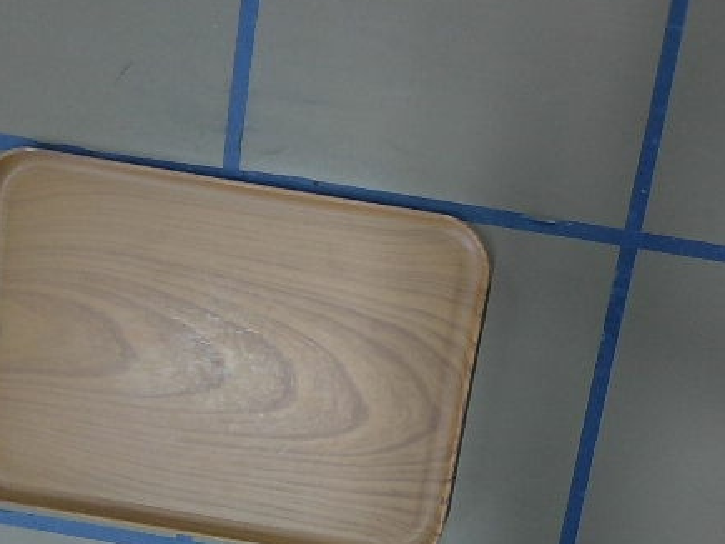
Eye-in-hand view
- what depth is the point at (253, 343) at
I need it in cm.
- 47.7 centimeters
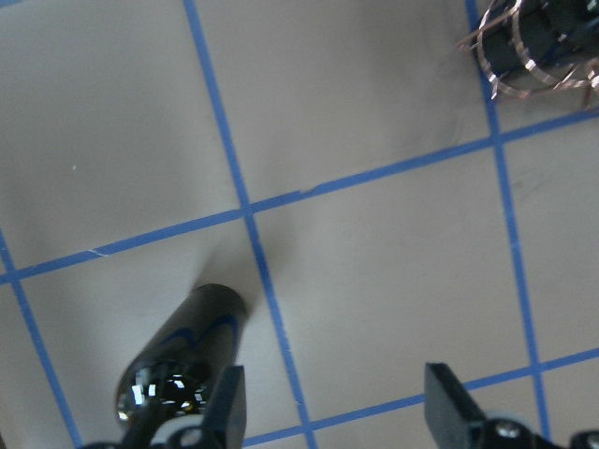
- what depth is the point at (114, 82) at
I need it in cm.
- 39.6 centimeters
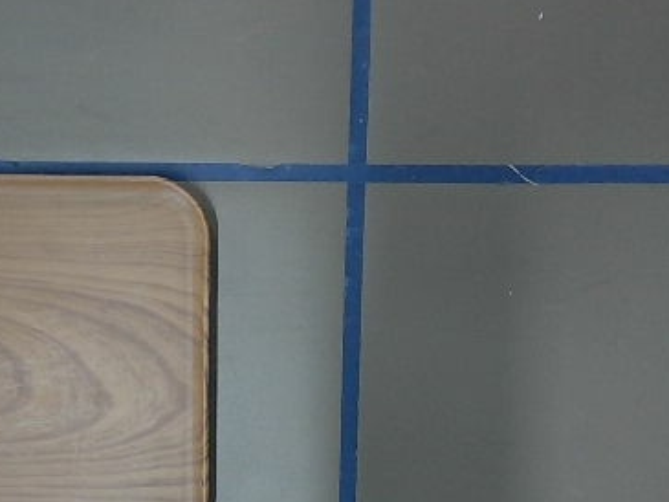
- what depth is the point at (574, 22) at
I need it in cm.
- 48.0 centimeters
